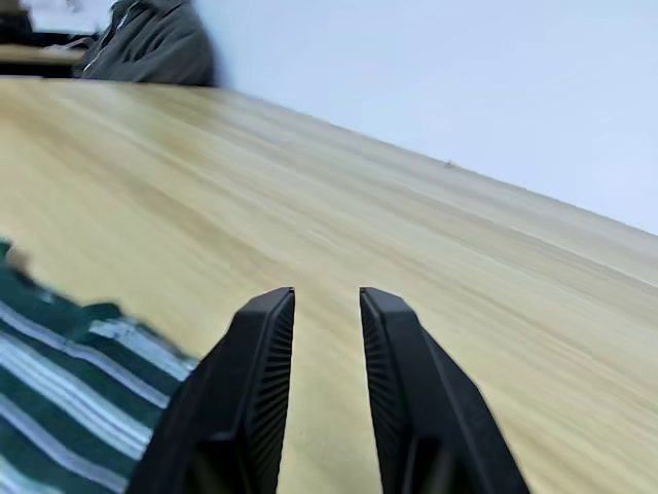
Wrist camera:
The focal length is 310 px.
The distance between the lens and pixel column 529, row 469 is 16 centimetres.
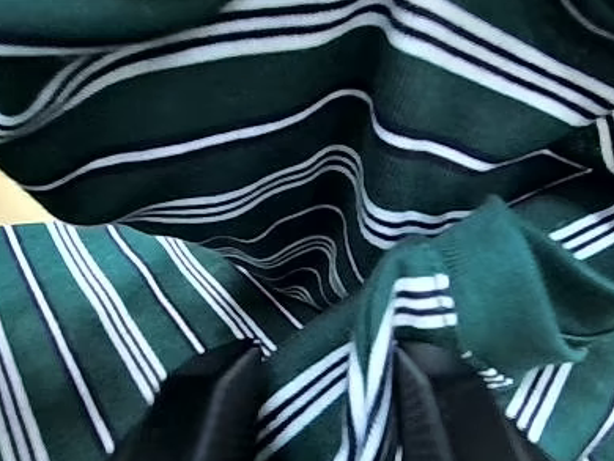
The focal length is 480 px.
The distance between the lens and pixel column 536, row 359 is 8 centimetres.
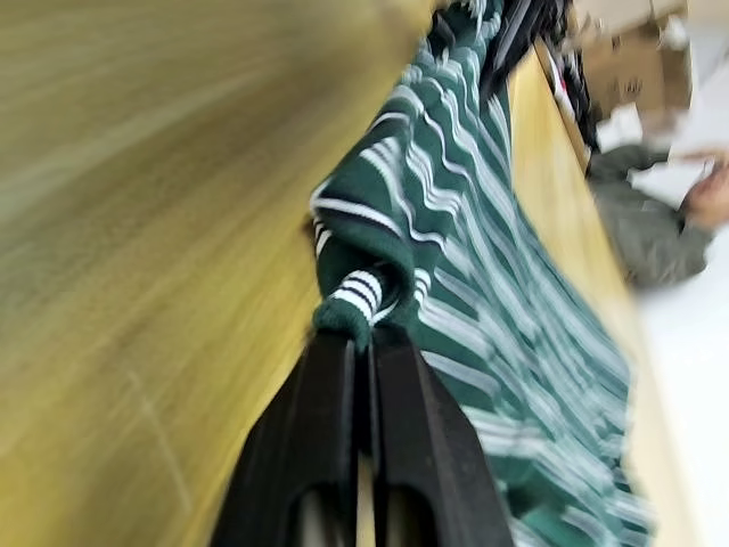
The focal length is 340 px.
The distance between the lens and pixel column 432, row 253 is 14 centimetres.
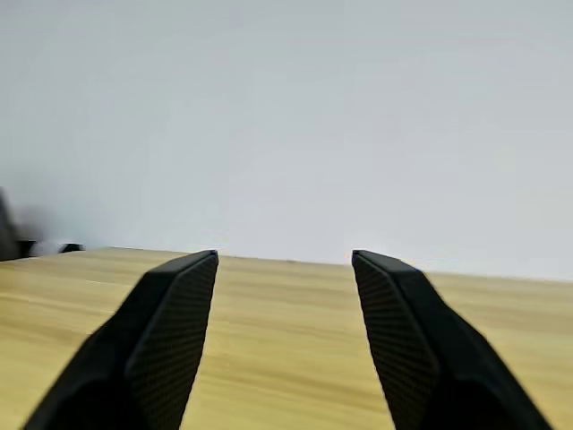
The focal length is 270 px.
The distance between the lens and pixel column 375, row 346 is 8 centimetres.
